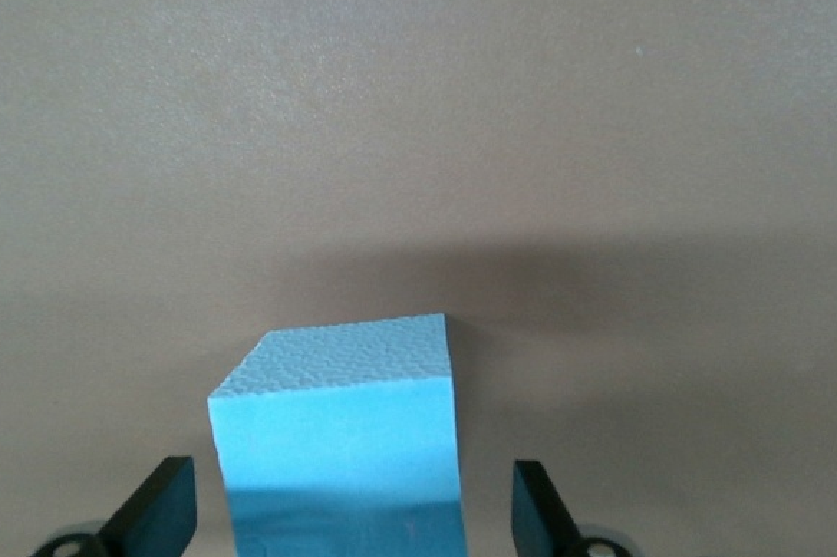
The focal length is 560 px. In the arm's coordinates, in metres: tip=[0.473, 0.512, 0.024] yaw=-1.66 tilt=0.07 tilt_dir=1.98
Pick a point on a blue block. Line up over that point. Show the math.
Blue block: at (342, 500)
Where the gripper would land: (359, 472)
Error right in the picture ≈ 0.000 m
Error up in the picture ≈ 0.013 m (measured parallel to the ground, though from here the point appears below the landing spot)
Picture right, in the arm's axes = (cos(yaw), sin(yaw)) = (cos(-1.66), sin(-1.66)) = (-0.089, -0.996)
Picture up, in the arm's axes = (-sin(yaw), cos(yaw)) = (0.996, -0.089)
Move = error right × picture right + error up × picture up = 0.000 × (-0.089, -0.996) + 0.013 × (0.996, -0.089) = (0.013, -0.001) m
Goal = tip + move = (0.473, 0.512) + (0.013, -0.001) = (0.486, 0.511) m
Length of the move = √(0.013² + (-0.001)²) = 0.013 m
Lined up before the move (within 0.02 m)? 0.013 < 0.02, so yes
